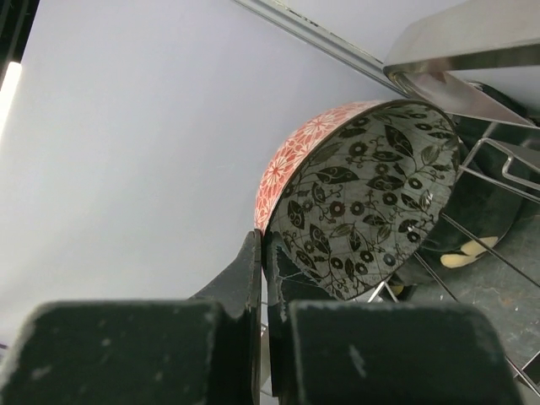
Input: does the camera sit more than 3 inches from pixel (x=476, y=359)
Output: no
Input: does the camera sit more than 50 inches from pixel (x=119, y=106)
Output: no
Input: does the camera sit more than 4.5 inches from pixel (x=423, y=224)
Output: yes
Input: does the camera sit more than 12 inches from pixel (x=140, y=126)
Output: yes
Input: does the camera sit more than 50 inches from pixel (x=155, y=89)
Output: no
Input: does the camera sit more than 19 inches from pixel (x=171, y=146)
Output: yes
